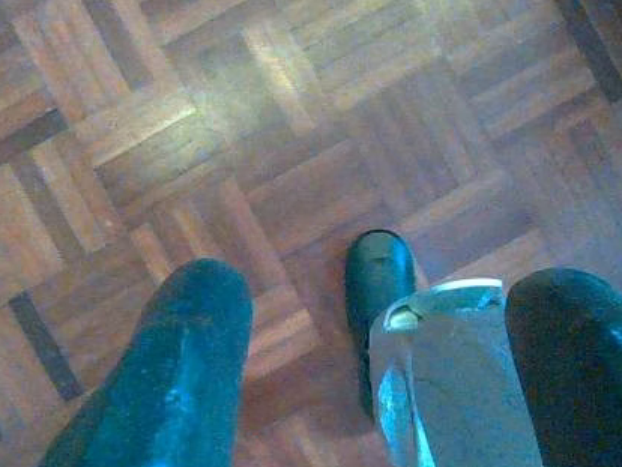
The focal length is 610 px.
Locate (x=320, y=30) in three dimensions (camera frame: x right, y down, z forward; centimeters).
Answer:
(1.0, -21.5, 65.6)

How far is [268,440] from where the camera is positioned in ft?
2.172

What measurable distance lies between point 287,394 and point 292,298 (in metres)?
0.106

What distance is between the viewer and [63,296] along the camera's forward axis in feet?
2.207

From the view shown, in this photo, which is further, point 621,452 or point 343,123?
point 343,123

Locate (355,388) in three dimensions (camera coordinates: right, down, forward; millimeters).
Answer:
(48, 170, 659)

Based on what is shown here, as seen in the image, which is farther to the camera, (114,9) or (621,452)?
(114,9)

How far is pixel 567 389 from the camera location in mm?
79

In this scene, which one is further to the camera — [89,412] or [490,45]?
[490,45]

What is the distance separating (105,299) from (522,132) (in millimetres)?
485

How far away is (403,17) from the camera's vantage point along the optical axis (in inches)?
25.66

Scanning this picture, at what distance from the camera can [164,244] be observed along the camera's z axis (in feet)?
2.185

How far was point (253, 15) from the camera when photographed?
2.165 ft

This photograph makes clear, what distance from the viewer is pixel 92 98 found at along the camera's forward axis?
67.0 cm

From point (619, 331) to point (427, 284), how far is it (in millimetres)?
589

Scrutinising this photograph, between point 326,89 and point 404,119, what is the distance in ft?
0.293

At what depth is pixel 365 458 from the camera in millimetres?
657

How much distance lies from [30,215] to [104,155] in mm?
105

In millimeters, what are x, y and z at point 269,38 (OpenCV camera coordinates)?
(-44, -208, 659)

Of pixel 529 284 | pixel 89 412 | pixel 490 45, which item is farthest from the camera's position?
pixel 490 45

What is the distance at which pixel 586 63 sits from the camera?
0.644 metres

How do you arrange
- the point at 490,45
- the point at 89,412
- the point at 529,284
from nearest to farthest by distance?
1. the point at 89,412
2. the point at 529,284
3. the point at 490,45

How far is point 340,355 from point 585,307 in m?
0.590
